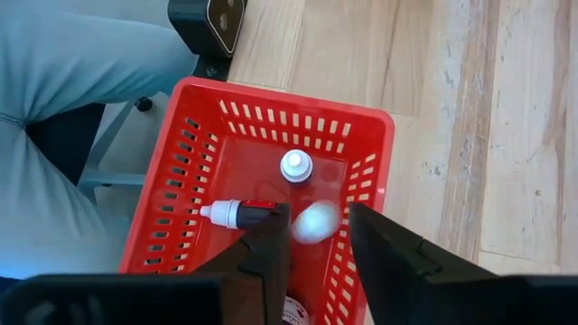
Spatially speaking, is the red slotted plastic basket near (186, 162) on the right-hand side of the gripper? no
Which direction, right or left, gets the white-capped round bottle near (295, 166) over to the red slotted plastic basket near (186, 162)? left
